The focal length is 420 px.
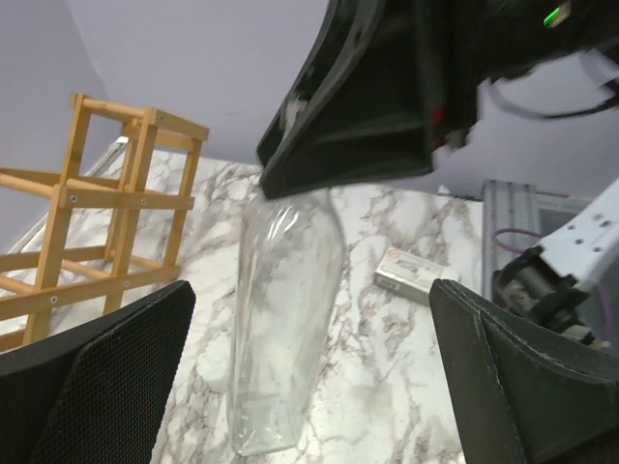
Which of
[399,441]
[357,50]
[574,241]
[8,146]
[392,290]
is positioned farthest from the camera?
[8,146]

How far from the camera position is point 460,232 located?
678 millimetres

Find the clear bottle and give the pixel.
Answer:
(284, 320)

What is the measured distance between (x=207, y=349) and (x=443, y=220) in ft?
1.389

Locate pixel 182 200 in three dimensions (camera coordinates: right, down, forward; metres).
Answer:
(-0.179, -0.044, 0.605)

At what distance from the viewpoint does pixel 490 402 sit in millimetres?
97

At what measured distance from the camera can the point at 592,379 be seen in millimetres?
61

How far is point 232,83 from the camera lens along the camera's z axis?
0.754m

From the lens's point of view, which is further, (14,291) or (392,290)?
(392,290)

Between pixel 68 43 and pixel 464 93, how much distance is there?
787 millimetres

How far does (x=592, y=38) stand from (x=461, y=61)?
0.069 m

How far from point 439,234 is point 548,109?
25.3 cm

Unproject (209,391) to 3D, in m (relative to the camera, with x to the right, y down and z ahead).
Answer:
(-0.122, 0.196, 0.518)

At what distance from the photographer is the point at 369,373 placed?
1.715 feet

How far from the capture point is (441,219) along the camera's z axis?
698mm

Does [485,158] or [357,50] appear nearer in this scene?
[357,50]

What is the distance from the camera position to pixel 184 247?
679mm

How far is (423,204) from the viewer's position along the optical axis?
2.377 ft
